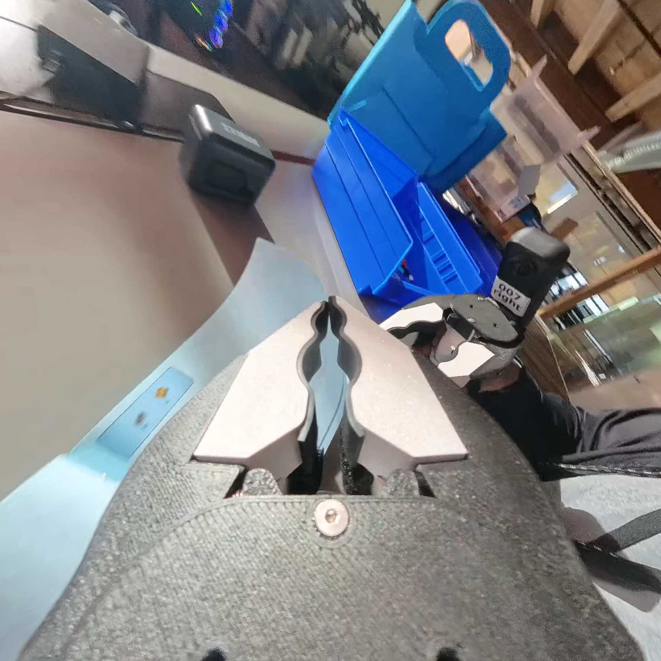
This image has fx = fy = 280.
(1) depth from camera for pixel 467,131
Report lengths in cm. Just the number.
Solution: 57
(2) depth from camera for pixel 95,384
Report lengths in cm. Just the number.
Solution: 15
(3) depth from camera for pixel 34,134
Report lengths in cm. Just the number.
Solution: 20
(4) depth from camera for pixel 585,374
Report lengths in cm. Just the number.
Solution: 458
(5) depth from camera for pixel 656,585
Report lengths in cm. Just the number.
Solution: 21
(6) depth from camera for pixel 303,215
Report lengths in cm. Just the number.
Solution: 40
